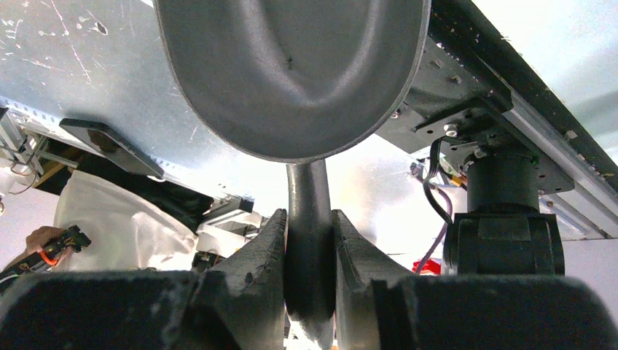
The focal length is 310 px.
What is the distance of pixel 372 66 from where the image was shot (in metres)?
0.103

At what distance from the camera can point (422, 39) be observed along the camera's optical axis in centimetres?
7.9

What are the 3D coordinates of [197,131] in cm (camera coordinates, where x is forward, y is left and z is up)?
(42.1, 15.3, 5.9)

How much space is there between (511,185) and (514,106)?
0.073 m

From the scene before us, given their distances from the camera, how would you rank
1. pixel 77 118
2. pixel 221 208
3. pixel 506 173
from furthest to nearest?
pixel 221 208, pixel 77 118, pixel 506 173

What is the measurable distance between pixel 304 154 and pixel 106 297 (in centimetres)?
7.3

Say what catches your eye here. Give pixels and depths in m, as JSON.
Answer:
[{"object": "metal scoop", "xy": [291, 73], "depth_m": 0.121}]

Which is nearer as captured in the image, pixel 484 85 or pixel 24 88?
pixel 484 85

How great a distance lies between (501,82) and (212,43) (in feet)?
0.822

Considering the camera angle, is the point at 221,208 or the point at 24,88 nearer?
the point at 24,88

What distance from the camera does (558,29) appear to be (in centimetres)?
20.0

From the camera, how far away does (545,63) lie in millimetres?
225

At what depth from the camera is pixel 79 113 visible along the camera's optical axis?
438 mm

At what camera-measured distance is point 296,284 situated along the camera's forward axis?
0.112m

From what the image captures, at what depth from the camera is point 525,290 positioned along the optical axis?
1.32 inches

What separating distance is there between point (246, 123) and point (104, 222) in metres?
0.879

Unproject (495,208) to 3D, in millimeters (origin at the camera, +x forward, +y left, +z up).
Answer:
(295, -174, -32)

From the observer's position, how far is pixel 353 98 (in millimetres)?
108
